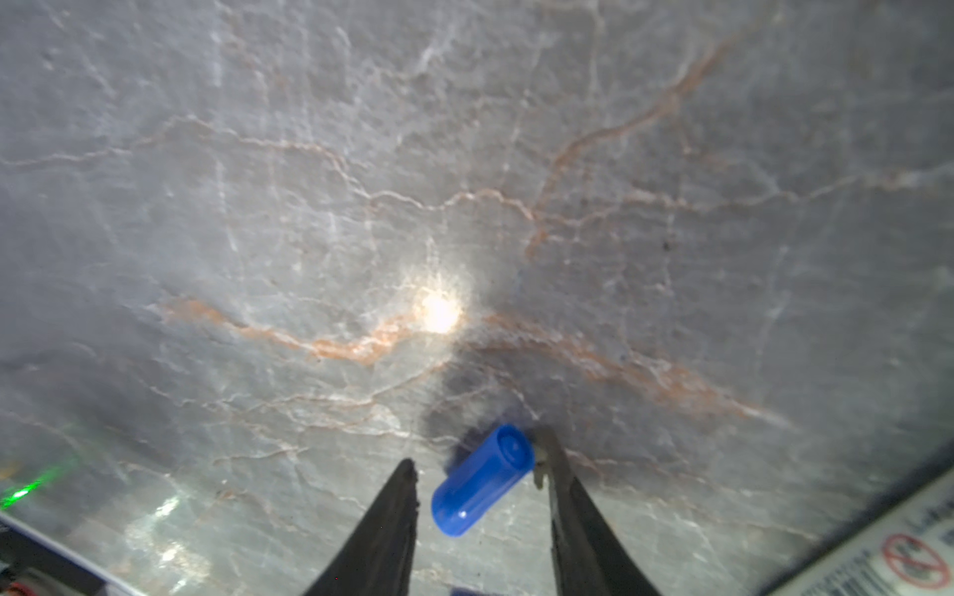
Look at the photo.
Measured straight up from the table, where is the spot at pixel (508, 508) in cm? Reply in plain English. It's 0.0 cm up.
